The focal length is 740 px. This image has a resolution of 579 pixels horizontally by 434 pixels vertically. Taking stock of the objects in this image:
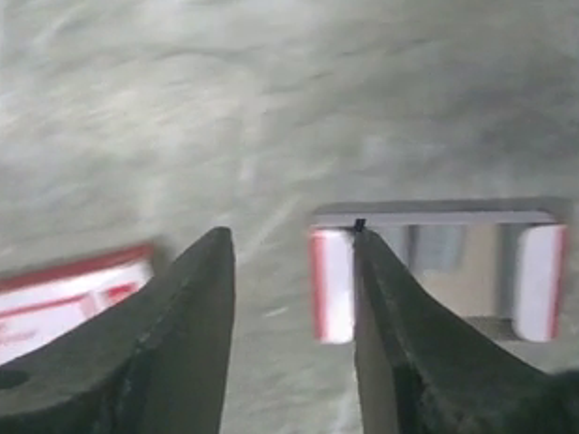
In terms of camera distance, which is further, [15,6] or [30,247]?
[30,247]

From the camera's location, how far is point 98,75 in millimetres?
203

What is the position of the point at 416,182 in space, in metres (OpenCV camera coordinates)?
(0.036, -0.010, 0.207)

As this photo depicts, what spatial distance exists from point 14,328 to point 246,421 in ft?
0.262

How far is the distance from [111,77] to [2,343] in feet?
0.297

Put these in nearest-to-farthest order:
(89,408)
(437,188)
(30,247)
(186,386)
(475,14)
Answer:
(89,408), (186,386), (475,14), (437,188), (30,247)

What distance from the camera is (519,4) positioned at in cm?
18.3

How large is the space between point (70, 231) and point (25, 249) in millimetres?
17

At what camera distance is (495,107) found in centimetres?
19.5

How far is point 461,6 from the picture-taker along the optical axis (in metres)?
0.184

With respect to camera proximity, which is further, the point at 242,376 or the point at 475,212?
the point at 242,376

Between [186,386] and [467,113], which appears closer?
[186,386]

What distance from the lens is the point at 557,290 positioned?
20.8cm

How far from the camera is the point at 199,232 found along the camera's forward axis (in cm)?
22.1

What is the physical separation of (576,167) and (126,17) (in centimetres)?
12.9

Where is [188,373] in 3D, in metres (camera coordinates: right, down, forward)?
(-0.013, 0.020, 0.096)

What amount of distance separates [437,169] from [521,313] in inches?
1.91

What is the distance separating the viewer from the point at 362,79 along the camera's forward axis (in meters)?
0.195

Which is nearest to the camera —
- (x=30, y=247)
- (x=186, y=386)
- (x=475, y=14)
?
(x=186, y=386)

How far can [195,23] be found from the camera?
0.194 meters

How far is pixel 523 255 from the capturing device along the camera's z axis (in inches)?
8.20

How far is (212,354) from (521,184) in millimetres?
121

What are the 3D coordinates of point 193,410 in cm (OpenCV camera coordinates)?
(-1.3, 2.6, 10.2)
